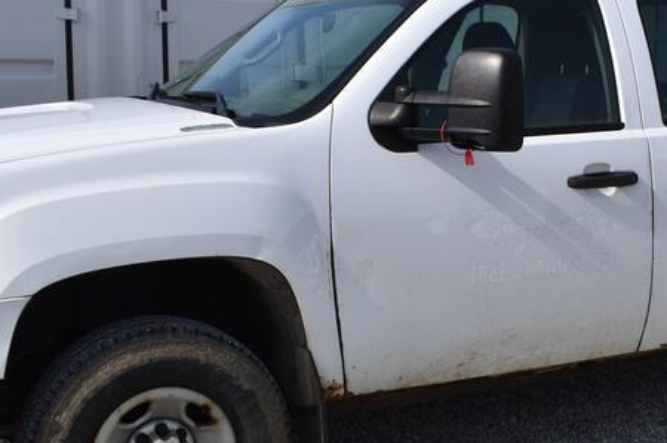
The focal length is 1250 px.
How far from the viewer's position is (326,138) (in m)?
3.89

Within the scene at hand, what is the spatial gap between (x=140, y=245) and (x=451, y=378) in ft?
3.83

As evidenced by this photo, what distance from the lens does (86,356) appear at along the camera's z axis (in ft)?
11.9

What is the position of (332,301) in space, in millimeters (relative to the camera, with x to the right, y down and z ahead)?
(0, 248, 3890)

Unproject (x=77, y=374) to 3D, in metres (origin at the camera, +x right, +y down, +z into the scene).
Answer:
(-0.71, 0.43, 3.61)

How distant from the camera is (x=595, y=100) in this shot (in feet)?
14.3

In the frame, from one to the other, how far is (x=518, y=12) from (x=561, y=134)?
461 mm

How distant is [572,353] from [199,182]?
1493 mm

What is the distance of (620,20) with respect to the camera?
4.44 meters

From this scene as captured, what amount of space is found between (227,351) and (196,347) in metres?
0.09

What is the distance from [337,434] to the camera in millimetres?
5067

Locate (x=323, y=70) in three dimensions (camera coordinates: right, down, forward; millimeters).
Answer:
(-27, -495, 4155)

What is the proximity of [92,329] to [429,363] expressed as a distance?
41.9 inches

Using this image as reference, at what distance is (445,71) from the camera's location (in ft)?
13.7

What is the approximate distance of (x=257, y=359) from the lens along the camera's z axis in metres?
3.81

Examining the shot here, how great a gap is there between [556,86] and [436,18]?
0.51 m

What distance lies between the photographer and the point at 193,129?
3.87 m

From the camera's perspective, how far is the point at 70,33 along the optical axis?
327 inches
